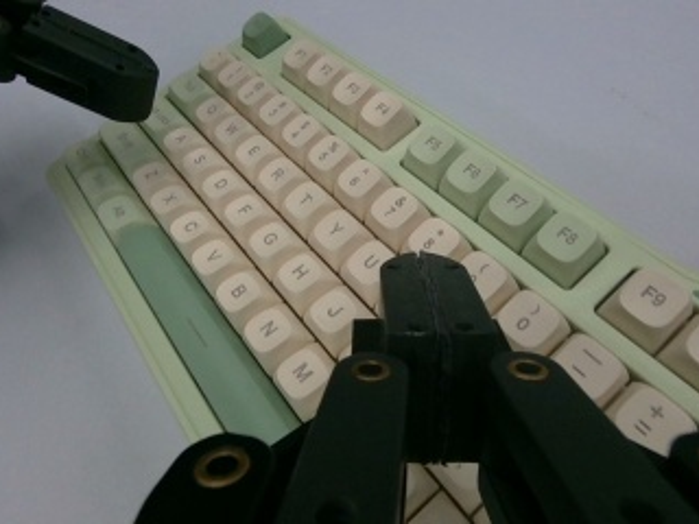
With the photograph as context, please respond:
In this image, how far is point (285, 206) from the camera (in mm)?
177

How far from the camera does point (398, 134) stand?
183 millimetres

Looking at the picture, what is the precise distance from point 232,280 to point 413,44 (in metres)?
0.182

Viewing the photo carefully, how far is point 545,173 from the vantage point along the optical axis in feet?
0.650

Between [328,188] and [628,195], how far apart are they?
12.0 centimetres

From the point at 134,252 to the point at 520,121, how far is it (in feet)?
0.576

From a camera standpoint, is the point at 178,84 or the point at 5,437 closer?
the point at 5,437

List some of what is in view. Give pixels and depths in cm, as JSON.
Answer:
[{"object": "keyboard", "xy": [276, 186], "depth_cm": 18.2}]

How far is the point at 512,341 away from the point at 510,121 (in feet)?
0.426

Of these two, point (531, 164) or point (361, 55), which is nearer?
point (531, 164)

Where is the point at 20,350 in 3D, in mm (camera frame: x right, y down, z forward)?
(-134, 36, 202)

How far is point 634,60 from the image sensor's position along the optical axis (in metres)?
0.225

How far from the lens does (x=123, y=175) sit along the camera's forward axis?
0.696 ft

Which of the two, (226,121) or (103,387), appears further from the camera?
(226,121)

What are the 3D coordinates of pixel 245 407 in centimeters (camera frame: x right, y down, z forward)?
(-3.0, 4.2, 13.9)

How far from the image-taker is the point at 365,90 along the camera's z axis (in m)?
0.189

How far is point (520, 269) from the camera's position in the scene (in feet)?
0.470

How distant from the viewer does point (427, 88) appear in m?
0.243
